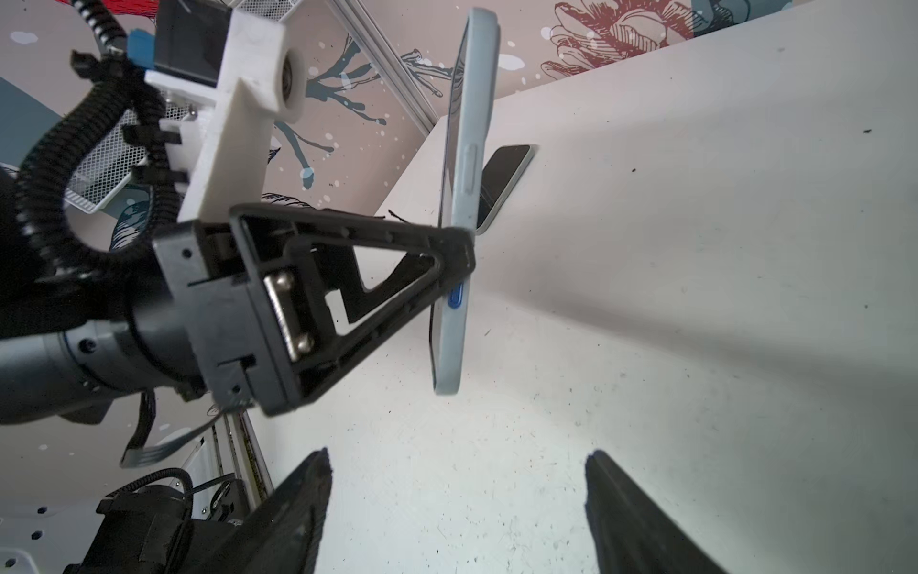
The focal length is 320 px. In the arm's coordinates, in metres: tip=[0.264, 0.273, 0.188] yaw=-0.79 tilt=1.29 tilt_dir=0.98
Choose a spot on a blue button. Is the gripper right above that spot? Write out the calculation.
Blue button: pixel (454, 300)
Going straight down, the gripper lands at: (616, 539)
Offset right in the image ≈ 0.000 m
Offset up in the image ≈ 0.059 m
Image right, in the arm's axes = (cos(yaw), sin(yaw)) = (cos(-0.79), sin(-0.79)) = (0.704, -0.710)
Image up, in the arm's axes = (-sin(yaw), cos(yaw)) = (0.710, 0.704)
Move = offset right × image right + offset up × image up = 0.000 × (0.704, -0.710) + 0.059 × (0.710, 0.704) = (0.042, 0.042) m
New position = tip + move = (0.264, 0.273) + (0.042, 0.042) = (0.306, 0.315) m
Length of the move = √(0.042² + 0.042²) = 0.059 m
Lined up (within 0.02 m)? 0.059 ≥ 0.02, so no
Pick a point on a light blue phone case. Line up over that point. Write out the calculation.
Light blue phone case: pixel (476, 62)
Going straight down, the gripper lands at: (616, 539)
Offset right in the image ≈ 0.046 m (measured in the arm's xy plane; from this camera angle, the point appears left of the landing spot)
Offset up in the image ≈ 0.106 m
Image right, in the arm's axes = (cos(yaw), sin(yaw)) = (cos(-0.79), sin(-0.79)) = (0.704, -0.710)
Image up, in the arm's axes = (-sin(yaw), cos(yaw)) = (0.710, 0.704)
Move = offset right × image right + offset up × image up = 0.046 × (0.704, -0.710) + 0.106 × (0.710, 0.704) = (0.108, 0.042) m
New position = tip + move = (0.264, 0.273) + (0.108, 0.042) = (0.372, 0.315) m
Length of the move = √(0.108² + 0.042²) = 0.116 m
Lined up before the move (within 0.02 m)? 0.116 ≥ 0.02, so no
